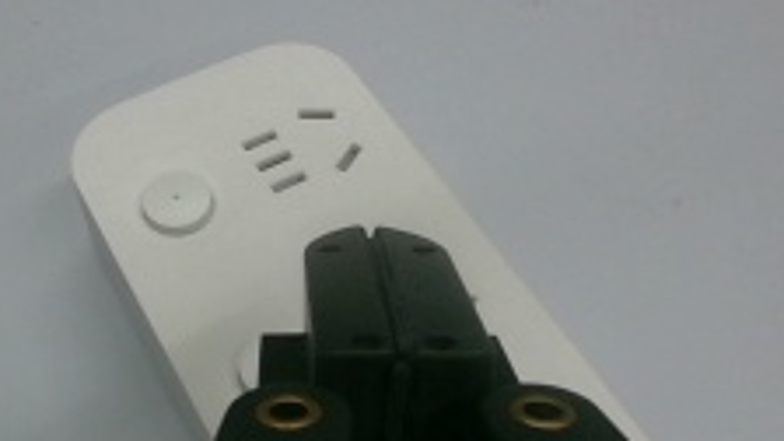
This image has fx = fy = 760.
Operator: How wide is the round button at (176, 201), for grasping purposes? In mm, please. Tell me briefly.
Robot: A grasp on the round button at (176, 201) requires a jaw opening of about 14 mm.
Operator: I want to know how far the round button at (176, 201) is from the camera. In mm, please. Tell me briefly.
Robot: Along the camera's viewing axis, the round button at (176, 201) is 153 mm out.
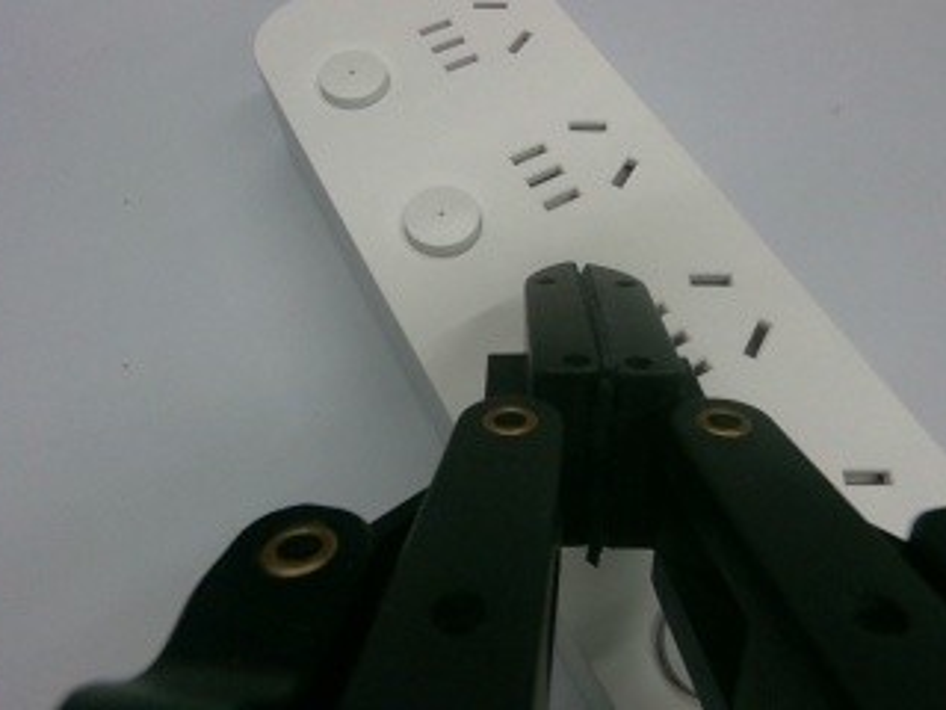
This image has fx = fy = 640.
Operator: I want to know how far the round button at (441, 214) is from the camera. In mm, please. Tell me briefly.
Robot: Along the camera's viewing axis, the round button at (441, 214) is 119 mm out.
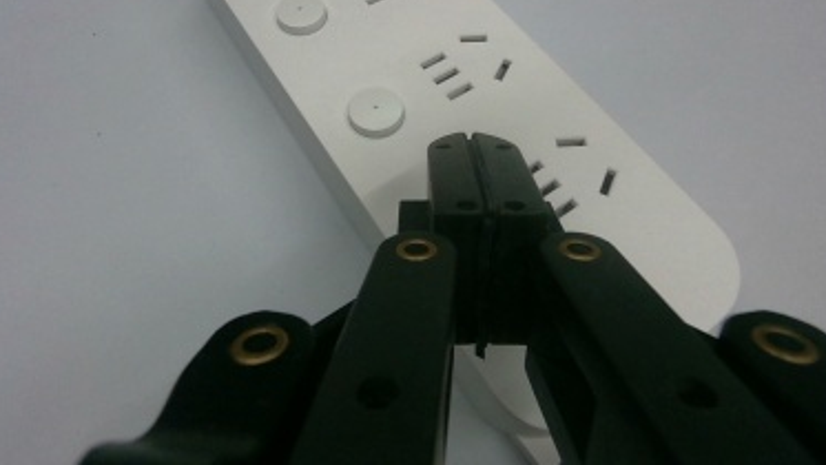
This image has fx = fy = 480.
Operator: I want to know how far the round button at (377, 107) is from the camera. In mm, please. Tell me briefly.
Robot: Along the camera's viewing axis, the round button at (377, 107) is 124 mm out.
